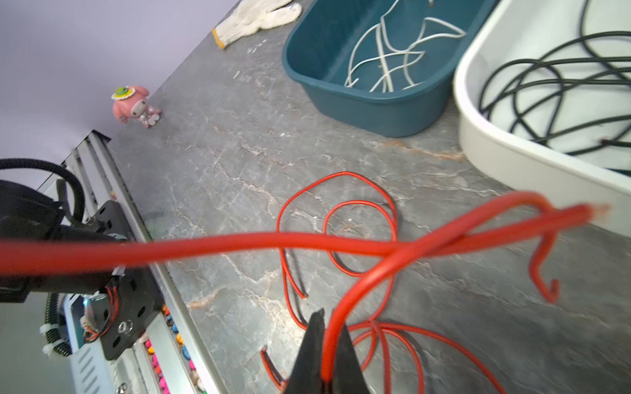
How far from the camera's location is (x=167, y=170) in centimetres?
34.2

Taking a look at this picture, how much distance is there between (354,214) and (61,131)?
0.567 m

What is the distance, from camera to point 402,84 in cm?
23.6

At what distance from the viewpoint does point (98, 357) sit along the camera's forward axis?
0.261m

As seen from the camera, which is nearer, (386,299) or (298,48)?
(386,299)

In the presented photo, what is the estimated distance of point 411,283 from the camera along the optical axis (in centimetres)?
17.4

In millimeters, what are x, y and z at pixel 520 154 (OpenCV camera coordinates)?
(113, -22, 124)

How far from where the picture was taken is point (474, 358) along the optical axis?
14.6 cm

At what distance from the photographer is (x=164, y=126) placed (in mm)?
389

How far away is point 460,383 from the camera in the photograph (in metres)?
0.144

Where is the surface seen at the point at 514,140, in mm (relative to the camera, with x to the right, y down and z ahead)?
(107, -29, 120)

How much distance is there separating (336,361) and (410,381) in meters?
0.124

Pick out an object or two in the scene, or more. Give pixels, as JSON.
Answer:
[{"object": "white cables", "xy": [384, 58]}, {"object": "red cables", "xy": [341, 177]}]

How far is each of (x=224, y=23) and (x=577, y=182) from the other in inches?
20.48

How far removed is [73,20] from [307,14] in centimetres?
41.0

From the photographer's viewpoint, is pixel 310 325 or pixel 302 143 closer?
pixel 310 325

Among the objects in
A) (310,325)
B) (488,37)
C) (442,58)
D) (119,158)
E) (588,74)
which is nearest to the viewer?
(310,325)

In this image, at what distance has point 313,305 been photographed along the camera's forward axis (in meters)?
0.196
